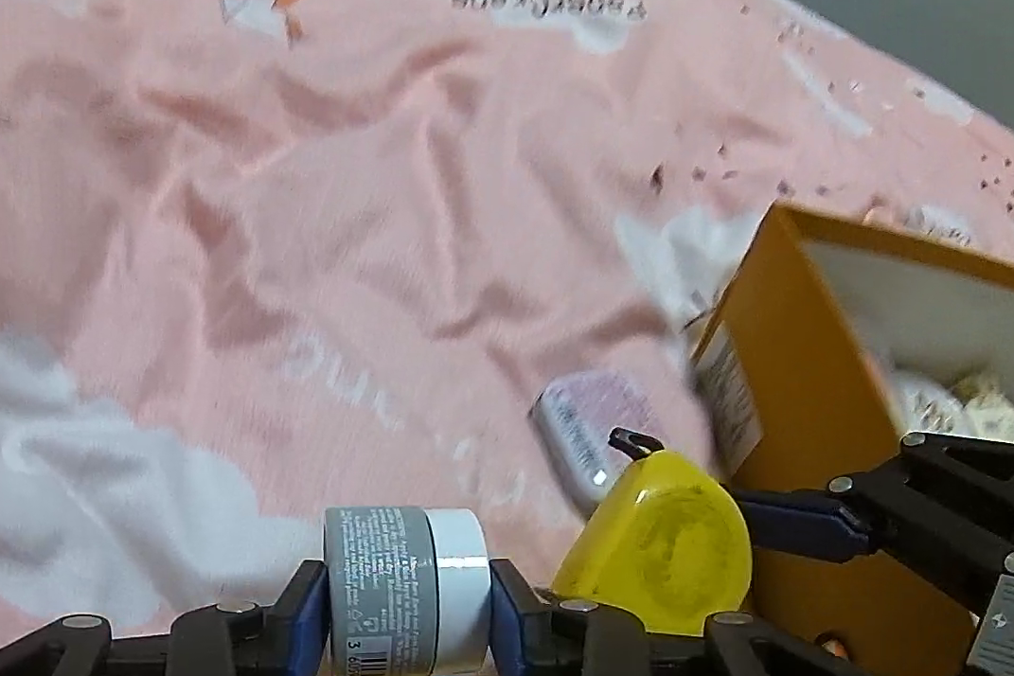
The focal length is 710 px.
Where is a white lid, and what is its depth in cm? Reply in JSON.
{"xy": [460, 548], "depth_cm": 14.3}
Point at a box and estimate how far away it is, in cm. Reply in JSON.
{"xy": [791, 386], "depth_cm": 26.1}
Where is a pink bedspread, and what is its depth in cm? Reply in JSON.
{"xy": [203, 206], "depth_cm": 26.9}
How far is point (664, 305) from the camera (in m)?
0.328
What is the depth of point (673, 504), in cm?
17.9
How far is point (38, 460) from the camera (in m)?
0.183
